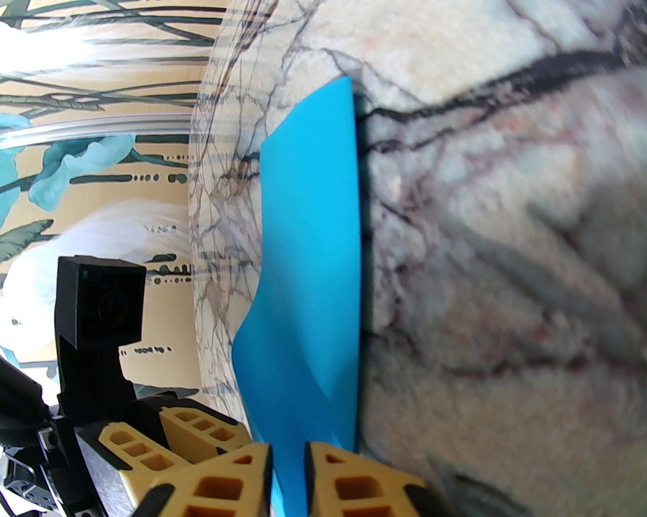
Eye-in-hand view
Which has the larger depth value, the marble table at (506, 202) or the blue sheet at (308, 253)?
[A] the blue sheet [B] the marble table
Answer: [A]
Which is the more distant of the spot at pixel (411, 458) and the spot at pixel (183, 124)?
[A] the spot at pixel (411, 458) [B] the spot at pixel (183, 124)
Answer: [B]
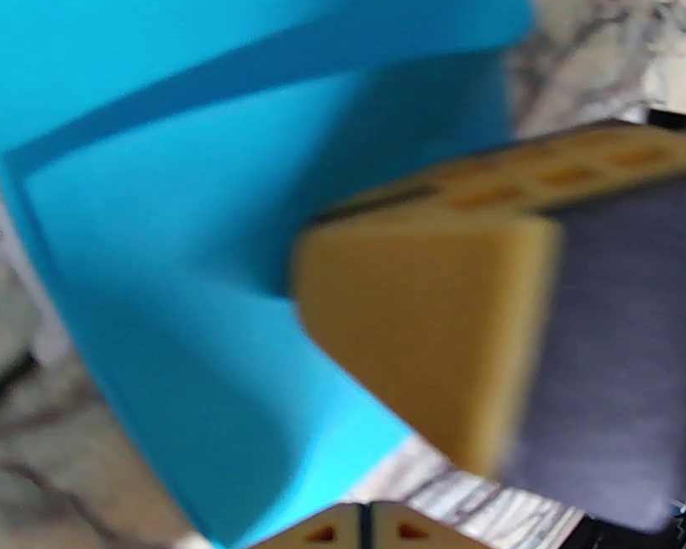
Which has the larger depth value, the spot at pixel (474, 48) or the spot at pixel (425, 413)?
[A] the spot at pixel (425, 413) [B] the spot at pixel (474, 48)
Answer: [B]
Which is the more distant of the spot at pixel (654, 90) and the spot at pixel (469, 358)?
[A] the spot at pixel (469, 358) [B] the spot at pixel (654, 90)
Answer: [B]
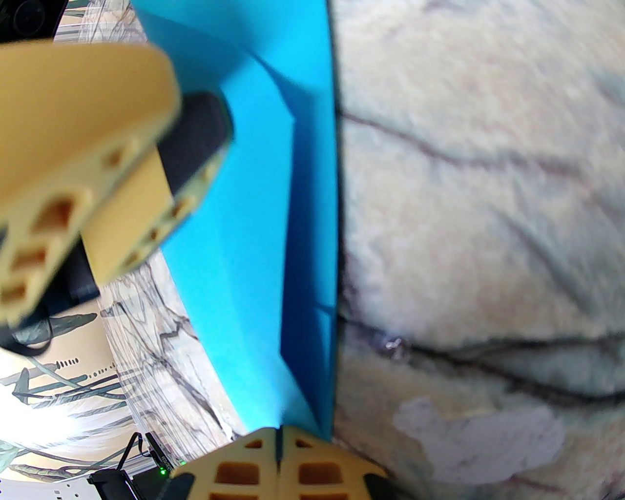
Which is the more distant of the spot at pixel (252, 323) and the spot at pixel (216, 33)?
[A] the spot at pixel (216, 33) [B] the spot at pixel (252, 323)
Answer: [B]
